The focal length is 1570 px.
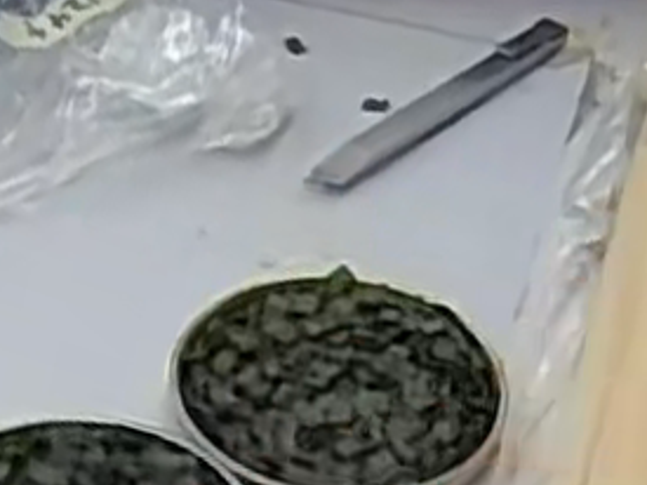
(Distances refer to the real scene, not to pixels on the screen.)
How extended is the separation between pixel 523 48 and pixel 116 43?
0.474ft

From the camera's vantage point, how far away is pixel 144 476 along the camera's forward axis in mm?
350

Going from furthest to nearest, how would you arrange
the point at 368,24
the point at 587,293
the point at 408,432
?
the point at 368,24
the point at 587,293
the point at 408,432

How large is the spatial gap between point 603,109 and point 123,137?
0.162 m

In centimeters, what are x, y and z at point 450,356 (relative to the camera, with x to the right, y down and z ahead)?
(3.1, 2.8, 38.5)

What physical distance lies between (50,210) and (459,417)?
135 millimetres

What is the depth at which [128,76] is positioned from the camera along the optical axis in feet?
1.512

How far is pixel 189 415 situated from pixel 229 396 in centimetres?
1.3

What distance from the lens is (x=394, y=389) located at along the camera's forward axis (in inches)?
14.77

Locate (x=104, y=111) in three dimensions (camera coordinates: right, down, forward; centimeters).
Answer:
(-6.3, -3.8, 45.5)

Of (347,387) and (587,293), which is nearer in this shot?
(347,387)

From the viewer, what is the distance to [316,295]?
0.404m

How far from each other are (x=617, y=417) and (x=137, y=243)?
14.1 centimetres

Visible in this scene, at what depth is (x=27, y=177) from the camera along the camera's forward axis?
441mm

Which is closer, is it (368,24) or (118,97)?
(118,97)

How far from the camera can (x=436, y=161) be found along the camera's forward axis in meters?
0.470

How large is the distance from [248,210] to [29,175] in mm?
61

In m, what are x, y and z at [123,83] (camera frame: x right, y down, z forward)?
(-0.058, -0.046, 0.459)

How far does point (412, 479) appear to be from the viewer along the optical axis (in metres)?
0.356

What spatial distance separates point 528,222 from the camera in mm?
457

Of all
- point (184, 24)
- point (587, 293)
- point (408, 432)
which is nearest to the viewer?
point (408, 432)

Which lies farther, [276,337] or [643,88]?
[643,88]

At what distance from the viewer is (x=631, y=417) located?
391 millimetres
